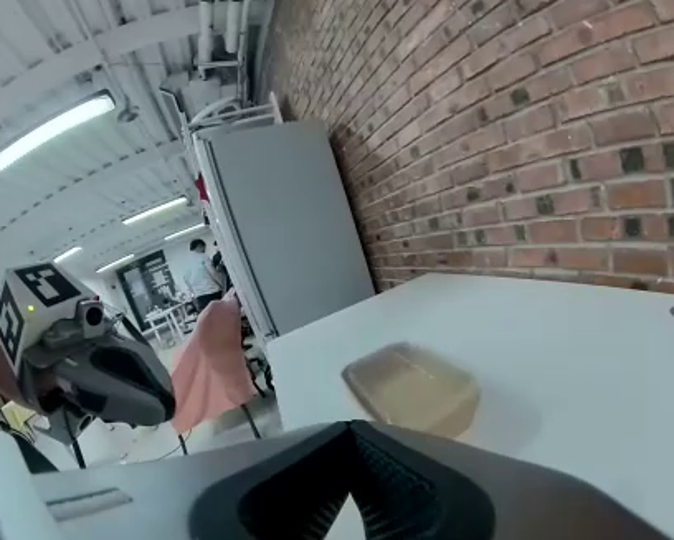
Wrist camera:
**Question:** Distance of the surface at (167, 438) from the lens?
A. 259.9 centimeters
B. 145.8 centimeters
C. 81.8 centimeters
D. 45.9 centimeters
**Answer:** B

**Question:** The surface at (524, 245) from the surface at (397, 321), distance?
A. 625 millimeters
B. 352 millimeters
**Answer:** B

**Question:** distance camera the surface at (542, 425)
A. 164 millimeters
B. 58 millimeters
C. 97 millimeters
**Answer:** A

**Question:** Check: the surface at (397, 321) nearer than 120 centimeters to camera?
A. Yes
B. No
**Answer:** A

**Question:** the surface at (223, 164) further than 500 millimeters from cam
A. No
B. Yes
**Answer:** B

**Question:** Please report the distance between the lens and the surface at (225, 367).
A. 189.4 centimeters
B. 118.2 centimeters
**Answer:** B

